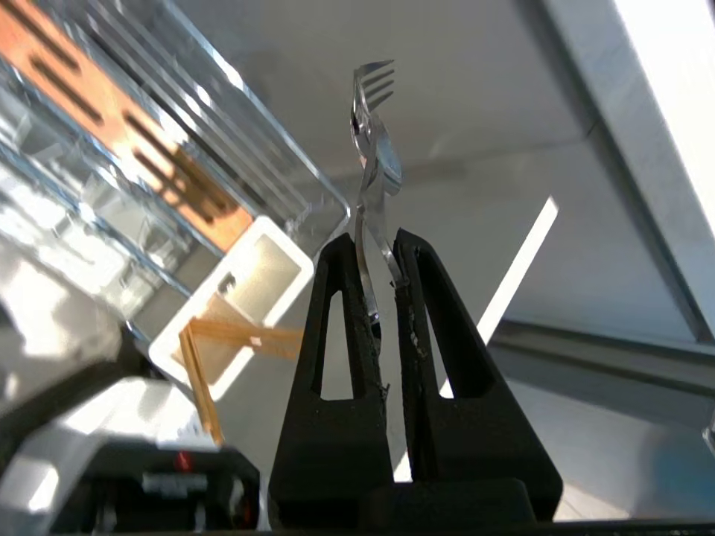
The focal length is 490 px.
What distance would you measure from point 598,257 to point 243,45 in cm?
46.0

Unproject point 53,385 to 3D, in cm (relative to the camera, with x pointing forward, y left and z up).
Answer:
(89.1, 57.9, -22.2)

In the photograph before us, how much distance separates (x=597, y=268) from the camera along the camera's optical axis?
558 mm

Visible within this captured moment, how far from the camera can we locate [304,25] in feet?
1.56

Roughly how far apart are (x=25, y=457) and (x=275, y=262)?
509mm

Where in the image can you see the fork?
(371, 93)

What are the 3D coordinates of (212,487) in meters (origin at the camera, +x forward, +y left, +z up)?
(0.778, 0.239, -0.361)

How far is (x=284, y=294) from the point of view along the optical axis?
476mm

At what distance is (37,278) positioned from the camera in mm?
846

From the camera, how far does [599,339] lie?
70.0 cm

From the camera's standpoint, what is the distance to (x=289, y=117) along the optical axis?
61.7 centimetres

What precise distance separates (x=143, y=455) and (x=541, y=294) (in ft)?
2.13

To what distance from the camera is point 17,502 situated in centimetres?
64.8

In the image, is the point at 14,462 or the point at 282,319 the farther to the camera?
the point at 14,462

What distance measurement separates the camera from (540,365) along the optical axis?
29.30 inches

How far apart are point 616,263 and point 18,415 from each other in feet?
3.31

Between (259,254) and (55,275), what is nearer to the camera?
(259,254)
